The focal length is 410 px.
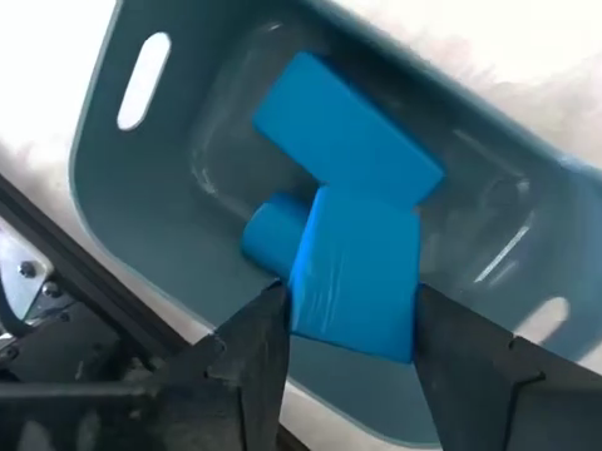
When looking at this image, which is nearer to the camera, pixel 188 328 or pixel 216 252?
pixel 216 252

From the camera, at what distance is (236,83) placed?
16.0 cm

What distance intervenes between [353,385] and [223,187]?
91 millimetres

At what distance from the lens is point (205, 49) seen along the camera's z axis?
0.469 ft

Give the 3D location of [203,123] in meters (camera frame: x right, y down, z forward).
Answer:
(-0.038, -0.040, 0.161)

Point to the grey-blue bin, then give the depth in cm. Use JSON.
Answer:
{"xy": [171, 163], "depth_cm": 15.7}

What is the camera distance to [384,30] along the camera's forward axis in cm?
14.6

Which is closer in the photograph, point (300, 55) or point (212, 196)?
point (300, 55)

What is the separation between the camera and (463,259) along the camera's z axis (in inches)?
6.58

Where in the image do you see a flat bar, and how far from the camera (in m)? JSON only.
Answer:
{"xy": [340, 125], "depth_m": 0.128}

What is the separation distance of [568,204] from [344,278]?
0.109m

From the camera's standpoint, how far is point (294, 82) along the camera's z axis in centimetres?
12.7

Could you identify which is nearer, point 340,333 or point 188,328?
point 340,333

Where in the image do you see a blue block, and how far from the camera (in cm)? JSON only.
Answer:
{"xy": [355, 271], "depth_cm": 9.4}

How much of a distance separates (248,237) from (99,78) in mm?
67

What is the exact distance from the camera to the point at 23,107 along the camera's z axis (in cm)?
19.3

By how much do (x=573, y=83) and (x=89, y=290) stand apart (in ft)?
0.724

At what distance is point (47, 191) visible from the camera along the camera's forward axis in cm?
20.6

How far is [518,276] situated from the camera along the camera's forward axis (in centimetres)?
16.4

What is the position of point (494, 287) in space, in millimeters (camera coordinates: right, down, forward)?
(82, 26, 168)
